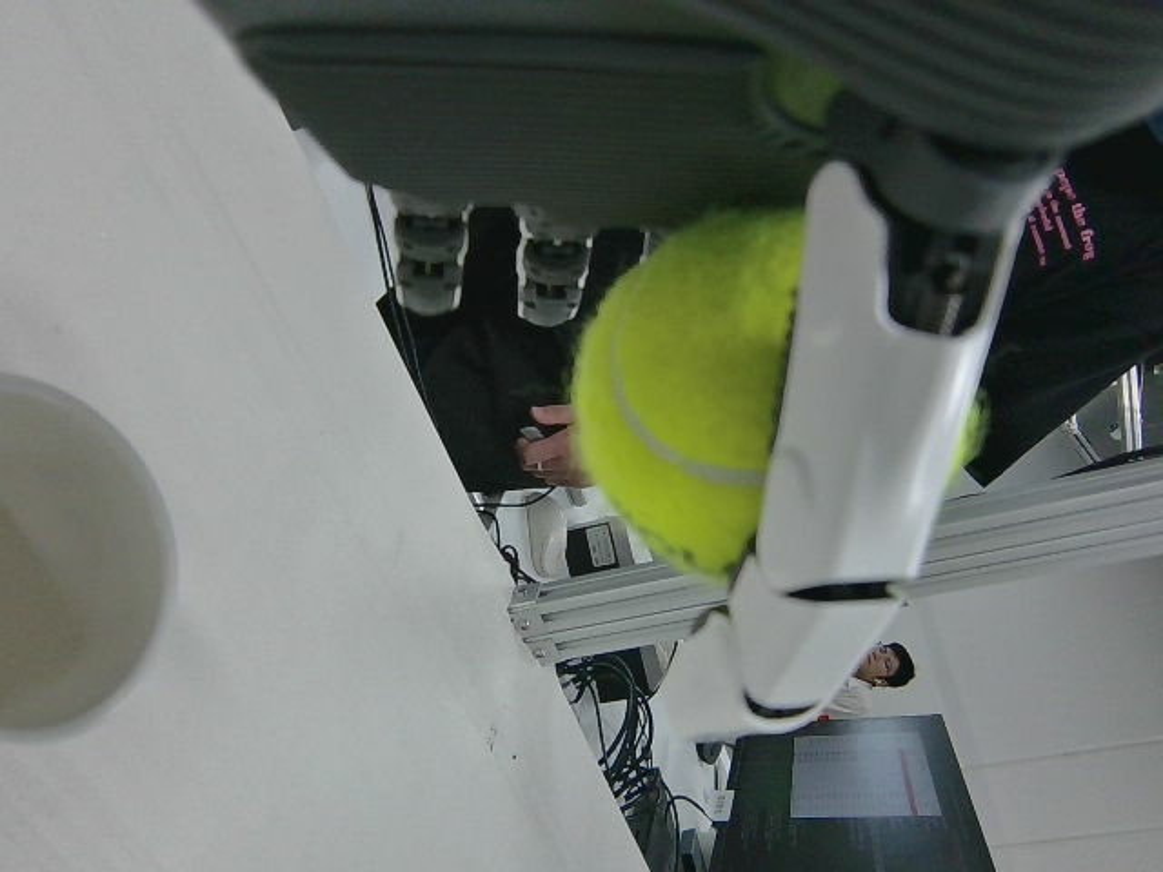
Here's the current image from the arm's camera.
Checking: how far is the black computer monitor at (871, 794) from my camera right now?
1128 millimetres.

